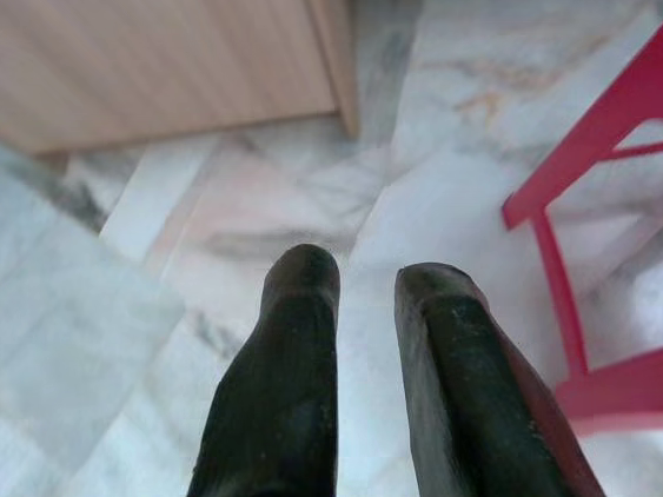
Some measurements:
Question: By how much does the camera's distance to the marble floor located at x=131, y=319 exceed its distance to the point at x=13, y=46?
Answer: about 0.224 m

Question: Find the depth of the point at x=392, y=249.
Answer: about 0.729 m

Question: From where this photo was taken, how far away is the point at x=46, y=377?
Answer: about 0.796 m

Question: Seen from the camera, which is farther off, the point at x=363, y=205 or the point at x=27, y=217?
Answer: the point at x=27, y=217

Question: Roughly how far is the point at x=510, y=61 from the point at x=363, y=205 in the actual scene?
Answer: about 0.349 m

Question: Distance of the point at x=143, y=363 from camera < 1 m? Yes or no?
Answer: yes

